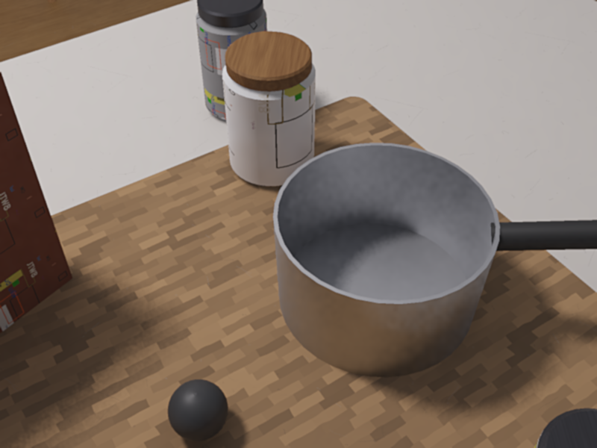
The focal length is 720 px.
point [440, 198] distance to camera - 616 millimeters
the pot at pixel [392, 252] range from camera - 642 millimeters
distance camera to the jar at pixel [269, 106] - 631 millimeters
which nearer point [595, 61] or point [503, 413] - Point [503, 413]
sensor-to-point [180, 255] distance - 644 millimeters
the ball at pixel [198, 410] compared to point [116, 19], nearer - The ball at pixel [198, 410]
